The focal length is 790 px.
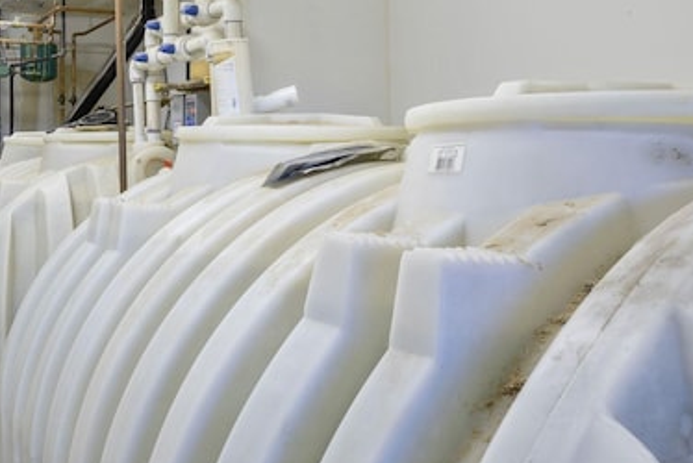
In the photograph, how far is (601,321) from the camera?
0.81 metres

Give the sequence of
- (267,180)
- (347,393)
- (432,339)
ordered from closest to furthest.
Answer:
(432,339)
(347,393)
(267,180)

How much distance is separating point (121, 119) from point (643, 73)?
71.8 inches

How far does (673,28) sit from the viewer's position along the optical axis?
8.73 feet

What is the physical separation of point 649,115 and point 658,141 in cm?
4

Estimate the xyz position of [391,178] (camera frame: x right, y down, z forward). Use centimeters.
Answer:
(9, -11, 164)

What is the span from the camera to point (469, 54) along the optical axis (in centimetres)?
340

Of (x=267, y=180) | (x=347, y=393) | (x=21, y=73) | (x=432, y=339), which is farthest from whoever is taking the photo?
(x=21, y=73)

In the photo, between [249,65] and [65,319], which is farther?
[249,65]

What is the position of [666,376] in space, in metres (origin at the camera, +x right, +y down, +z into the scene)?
(0.29, 0.13, 0.76)

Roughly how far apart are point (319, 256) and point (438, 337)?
27cm

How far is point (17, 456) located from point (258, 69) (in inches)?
83.9

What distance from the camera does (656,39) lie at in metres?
2.71

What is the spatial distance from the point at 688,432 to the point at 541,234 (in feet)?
0.93

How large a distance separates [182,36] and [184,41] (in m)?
0.15

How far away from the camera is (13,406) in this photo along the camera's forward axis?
6.71ft

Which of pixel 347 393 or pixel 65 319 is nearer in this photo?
pixel 347 393

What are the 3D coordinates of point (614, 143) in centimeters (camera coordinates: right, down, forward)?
(33, -11, 103)

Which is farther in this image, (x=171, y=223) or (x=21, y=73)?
(x=21, y=73)

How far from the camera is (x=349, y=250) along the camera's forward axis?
1044mm

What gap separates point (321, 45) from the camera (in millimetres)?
3721

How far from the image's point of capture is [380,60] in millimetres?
3881

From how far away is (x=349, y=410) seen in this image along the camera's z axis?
38.6 inches
